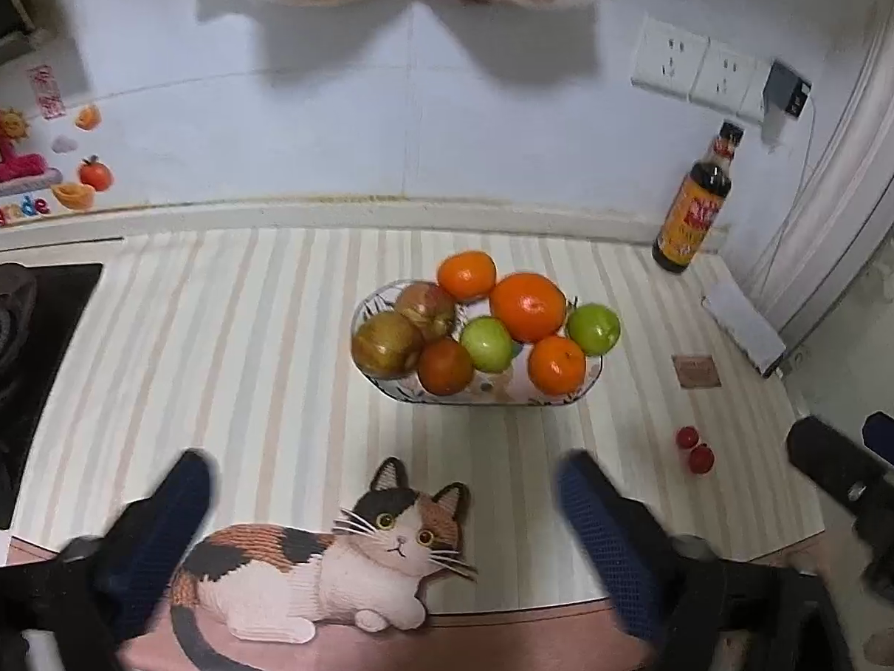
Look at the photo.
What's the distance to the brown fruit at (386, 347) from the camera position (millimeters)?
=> Roughly 396 millimeters
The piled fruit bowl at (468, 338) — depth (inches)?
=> Roughly 17.1 inches
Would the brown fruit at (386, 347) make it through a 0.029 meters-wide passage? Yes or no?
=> No
